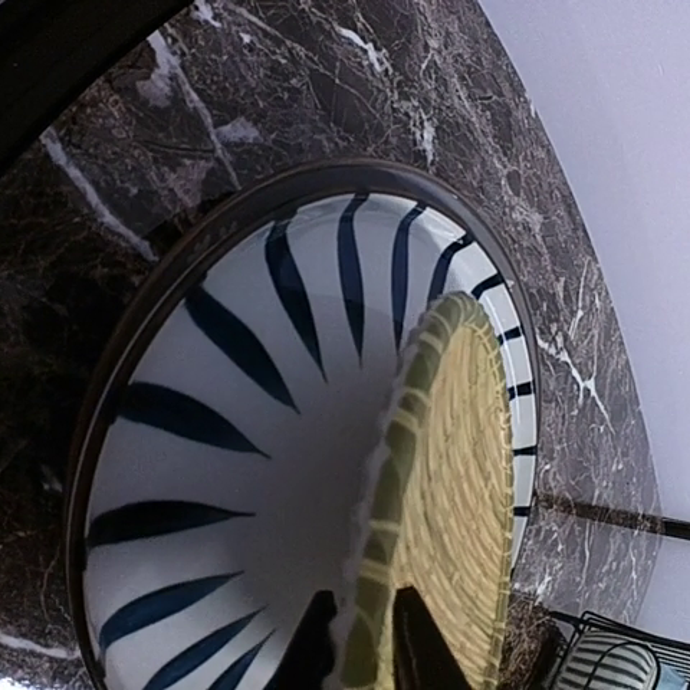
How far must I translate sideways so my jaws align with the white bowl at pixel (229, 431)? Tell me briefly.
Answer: Probably 33 millimetres left.
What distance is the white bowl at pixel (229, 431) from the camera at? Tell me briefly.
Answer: Roughly 116 millimetres from the viewpoint.
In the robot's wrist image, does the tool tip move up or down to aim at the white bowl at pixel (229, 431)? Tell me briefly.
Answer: Camera frame says up.
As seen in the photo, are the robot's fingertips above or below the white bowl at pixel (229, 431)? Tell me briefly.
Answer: The robot's fingertips appear below the white bowl at pixel (229, 431) in the photo.
